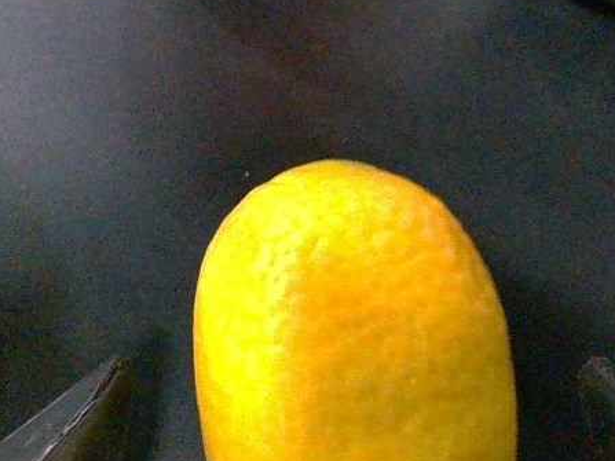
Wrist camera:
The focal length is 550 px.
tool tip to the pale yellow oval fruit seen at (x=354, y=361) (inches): 1
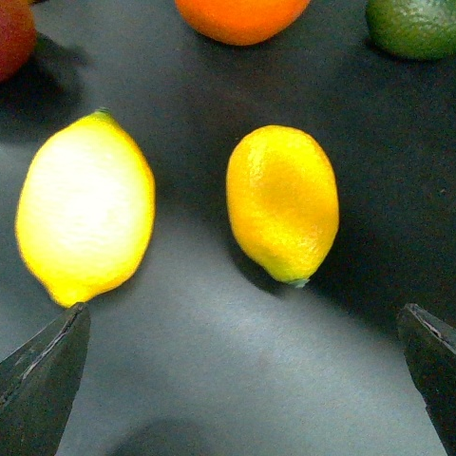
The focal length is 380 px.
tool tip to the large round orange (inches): 8
